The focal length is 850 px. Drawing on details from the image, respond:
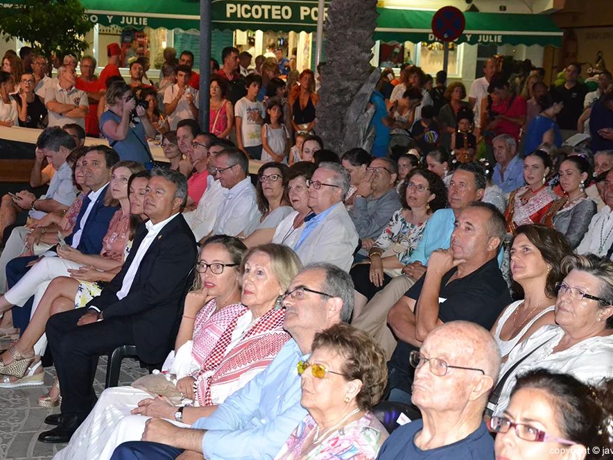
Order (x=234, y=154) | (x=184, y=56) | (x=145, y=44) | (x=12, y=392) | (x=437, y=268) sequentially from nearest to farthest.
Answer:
1. (x=437, y=268)
2. (x=12, y=392)
3. (x=234, y=154)
4. (x=184, y=56)
5. (x=145, y=44)

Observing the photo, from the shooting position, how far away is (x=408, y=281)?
525cm

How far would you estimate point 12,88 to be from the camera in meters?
11.7

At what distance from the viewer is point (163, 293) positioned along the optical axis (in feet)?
17.1

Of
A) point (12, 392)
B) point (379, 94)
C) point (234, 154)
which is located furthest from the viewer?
point (379, 94)

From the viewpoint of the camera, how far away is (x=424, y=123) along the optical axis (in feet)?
37.9

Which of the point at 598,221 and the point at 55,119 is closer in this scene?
the point at 598,221

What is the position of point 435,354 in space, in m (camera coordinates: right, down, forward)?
(0.41, 0.39, 2.68)

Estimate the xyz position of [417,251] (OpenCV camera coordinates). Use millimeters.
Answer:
(745, 145, 5734)

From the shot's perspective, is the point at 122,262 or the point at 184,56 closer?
the point at 122,262

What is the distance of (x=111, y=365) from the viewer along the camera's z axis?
5262 mm

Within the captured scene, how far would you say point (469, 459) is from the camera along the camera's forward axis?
8.30 feet

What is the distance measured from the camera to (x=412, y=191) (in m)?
6.10

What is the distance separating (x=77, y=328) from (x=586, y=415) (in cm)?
362

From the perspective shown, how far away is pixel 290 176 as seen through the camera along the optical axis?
645 cm

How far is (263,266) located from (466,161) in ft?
20.0

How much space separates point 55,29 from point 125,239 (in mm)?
9408

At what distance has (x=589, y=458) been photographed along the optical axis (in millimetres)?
2249

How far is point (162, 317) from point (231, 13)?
11.2 metres

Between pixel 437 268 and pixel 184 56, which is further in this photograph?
pixel 184 56

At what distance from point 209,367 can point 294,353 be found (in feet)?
2.71

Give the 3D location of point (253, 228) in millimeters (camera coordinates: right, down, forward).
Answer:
(-441, -12, 7082)

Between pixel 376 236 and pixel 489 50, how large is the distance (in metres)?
18.9
